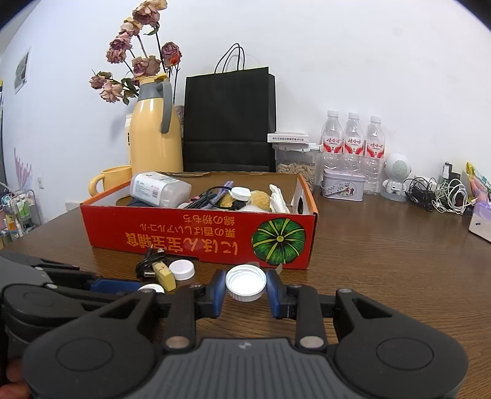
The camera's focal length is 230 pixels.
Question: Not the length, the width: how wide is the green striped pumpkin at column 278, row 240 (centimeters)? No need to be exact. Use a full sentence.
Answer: The real-world width of the green striped pumpkin at column 278, row 240 is close to 6 cm.

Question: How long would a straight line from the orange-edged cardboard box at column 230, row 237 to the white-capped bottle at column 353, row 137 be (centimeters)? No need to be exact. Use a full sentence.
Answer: A straight line from the orange-edged cardboard box at column 230, row 237 to the white-capped bottle at column 353, row 137 would be 49 cm long.

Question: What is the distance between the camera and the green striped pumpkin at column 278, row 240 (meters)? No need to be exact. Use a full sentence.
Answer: Measured from the camera, the green striped pumpkin at column 278, row 240 is 0.25 m away.

